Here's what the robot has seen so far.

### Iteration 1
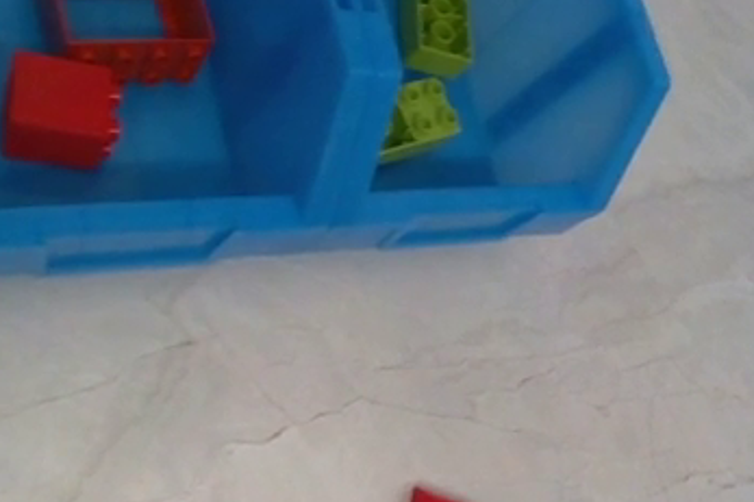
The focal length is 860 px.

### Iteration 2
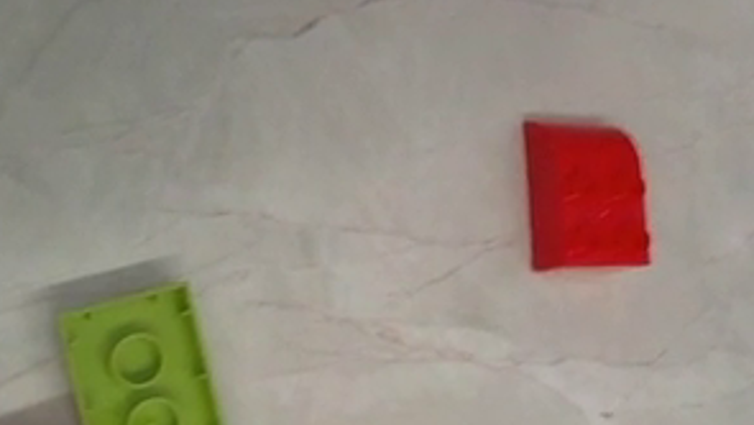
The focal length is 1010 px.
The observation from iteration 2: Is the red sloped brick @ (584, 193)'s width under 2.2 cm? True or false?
False

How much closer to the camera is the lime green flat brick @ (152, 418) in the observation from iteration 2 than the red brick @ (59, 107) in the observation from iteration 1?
8.6 cm

